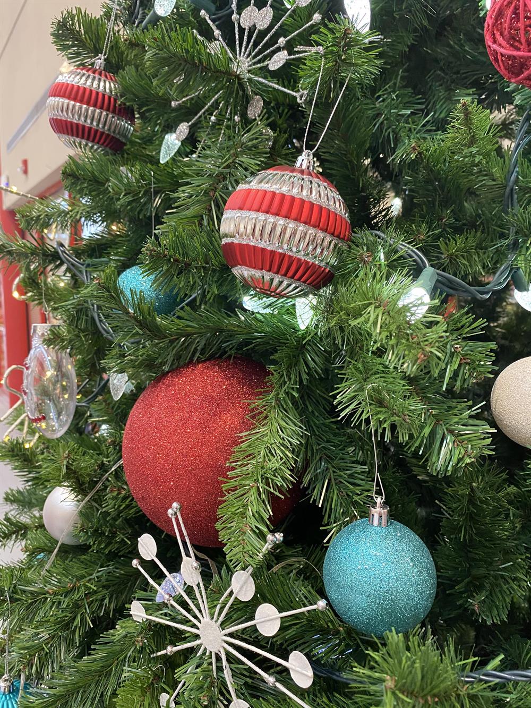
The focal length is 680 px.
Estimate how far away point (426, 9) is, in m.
0.53
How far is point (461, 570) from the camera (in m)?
0.46
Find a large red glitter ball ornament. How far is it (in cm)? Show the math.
Pixel: (192, 442)
Edges: (168, 531), (216, 359)
Span in the image = √((216 − 168)² + (531 − 359)²) = 179 px
Real span ≈ 12.5 cm
Distance = focal length × real span ÷ span in the image = 680 × 12.5 ÷ 179 = 47.5 cm
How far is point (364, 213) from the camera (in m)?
0.53
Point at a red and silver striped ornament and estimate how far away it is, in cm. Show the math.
Pixel: (284, 230)
Edges: (262, 292), (311, 156)
Span in the image = √((311 − 262)² + (292 − 156)²) = 145 px
Real span ≈ 9.0 cm
Distance = focal length × real span ÷ span in the image = 680 × 9.0 ÷ 145 = 42.2 cm
